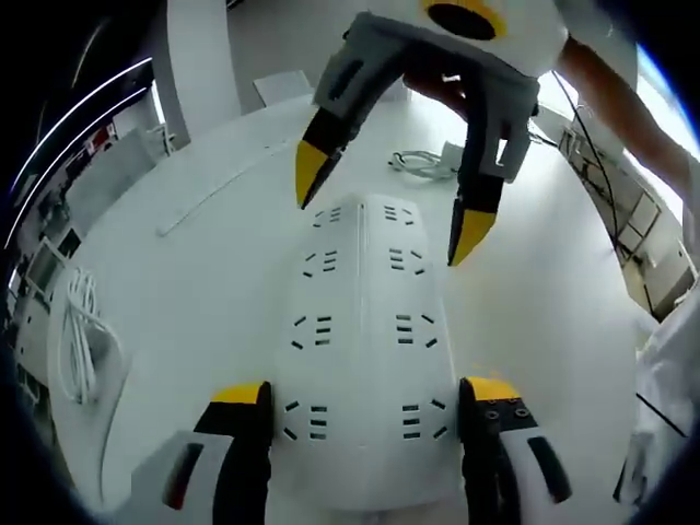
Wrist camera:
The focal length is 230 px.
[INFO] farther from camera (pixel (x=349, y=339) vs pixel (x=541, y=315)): pixel (x=541, y=315)
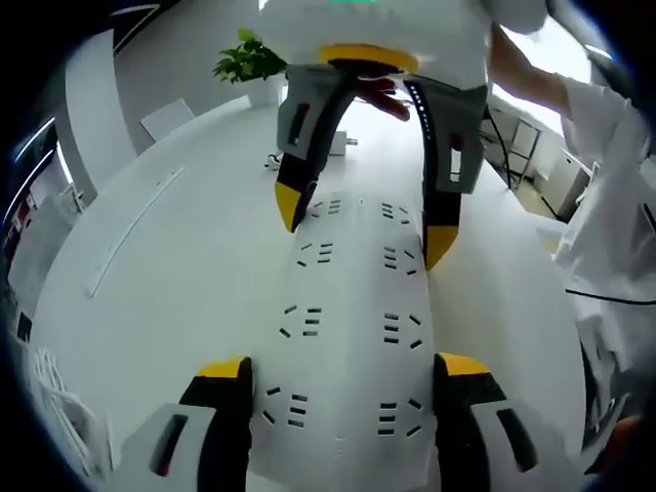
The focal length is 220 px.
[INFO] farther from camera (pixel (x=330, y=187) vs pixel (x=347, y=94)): pixel (x=330, y=187)
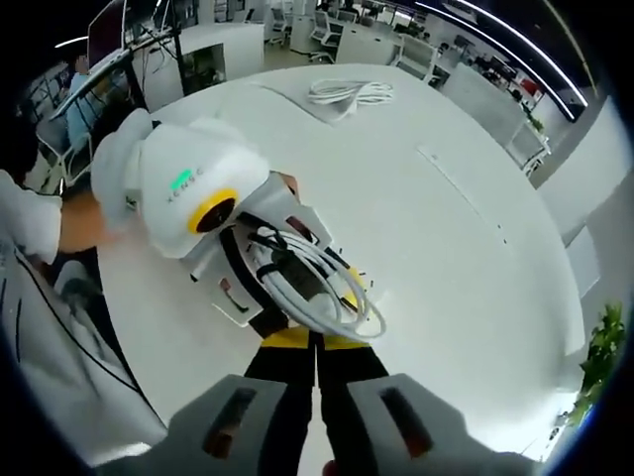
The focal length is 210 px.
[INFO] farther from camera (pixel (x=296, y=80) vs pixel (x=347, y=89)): pixel (x=296, y=80)
